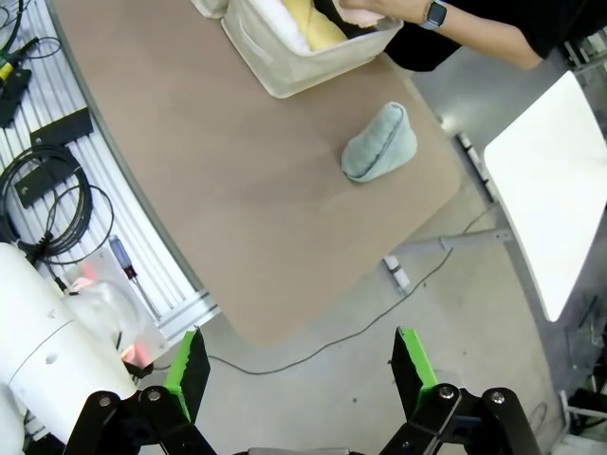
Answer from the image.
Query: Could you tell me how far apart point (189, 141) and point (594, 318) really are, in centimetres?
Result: 387.5
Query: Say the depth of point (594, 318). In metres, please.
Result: 2.545
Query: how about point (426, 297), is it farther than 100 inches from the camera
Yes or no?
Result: no
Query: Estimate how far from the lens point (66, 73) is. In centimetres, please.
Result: 59.7
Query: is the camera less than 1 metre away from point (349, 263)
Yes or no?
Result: yes
